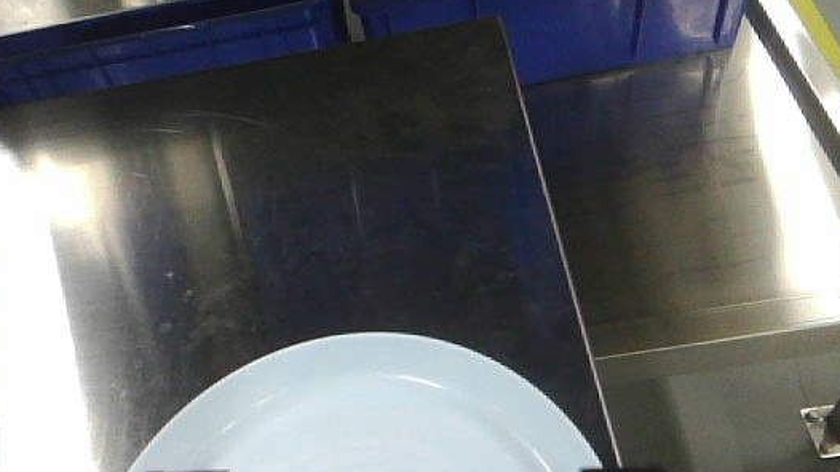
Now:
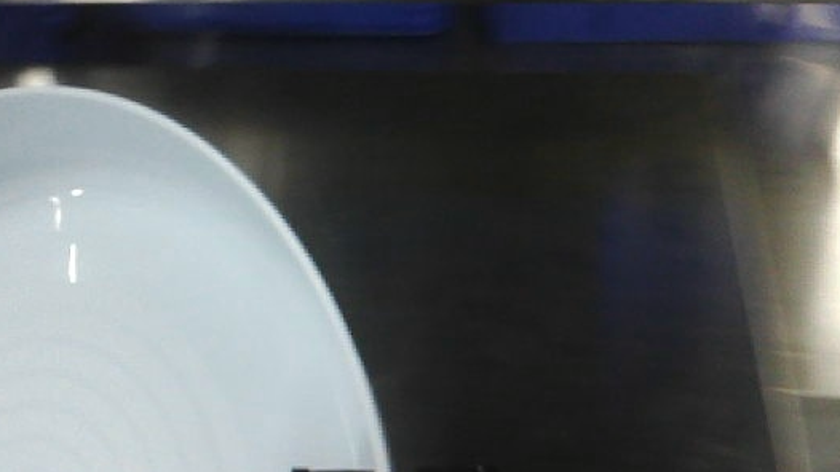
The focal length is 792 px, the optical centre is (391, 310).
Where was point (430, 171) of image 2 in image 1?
[249, 132]
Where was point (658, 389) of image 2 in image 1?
[450, 244]
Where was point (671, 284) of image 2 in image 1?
[454, 169]
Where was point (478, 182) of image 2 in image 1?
[290, 131]
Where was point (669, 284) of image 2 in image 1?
[453, 169]
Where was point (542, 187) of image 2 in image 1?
[343, 124]
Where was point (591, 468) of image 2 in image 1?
[399, 310]
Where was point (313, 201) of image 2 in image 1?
[153, 173]
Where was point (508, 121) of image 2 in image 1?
[311, 85]
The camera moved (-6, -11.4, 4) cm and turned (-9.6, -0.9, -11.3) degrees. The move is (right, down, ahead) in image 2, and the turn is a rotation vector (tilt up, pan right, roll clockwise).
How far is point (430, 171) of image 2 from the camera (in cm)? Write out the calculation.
Same point in image 1: (249, 132)
Lens distortion: small
Without the rotation = (249, 132) rotated by (9.6, 0.9, 11.3) degrees = (307, -38)
Disparity in y = -38 − 171 = -209 px
Pixels from centre = -38 − 310 = -348 px
Depth = (focal length × move down − pixels from centre × move ahead) / disparity = (792 × (-11.4) − (-348) × 4) / (-209) = (-9028.8 − (-1392)) / (-209) = -7636.8 / (-209) = 36.5 cm
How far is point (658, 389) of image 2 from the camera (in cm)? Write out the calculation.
Same point in image 1: (450, 244)
Lens distortion: small
Without the rotation = (450, 244) rotated by (9.6, 0.9, 11.3) degrees = (490, 123)
Disparity in y = 123 − 389 = -266 px
Pixels from centre = 123 − 310 = -187 px
Depth = (focal length × move down − pixels from centre × move ahead) / disparity = (792 × (-11.4) − (-187) × 4) / (-266) = (-9028.8 − (-748)) / (-266) = -8280.8 / (-266) = 31.1 cm
